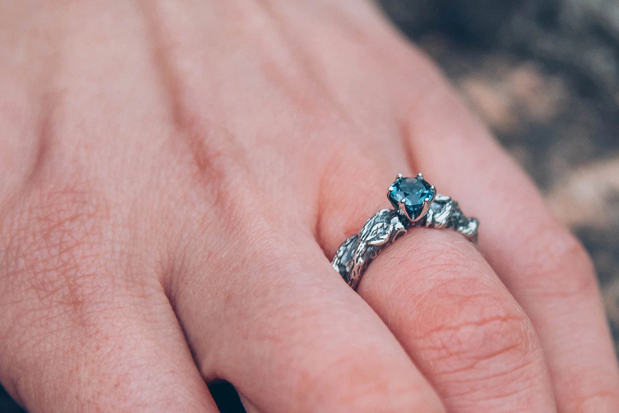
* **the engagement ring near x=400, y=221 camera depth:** 13.6 cm
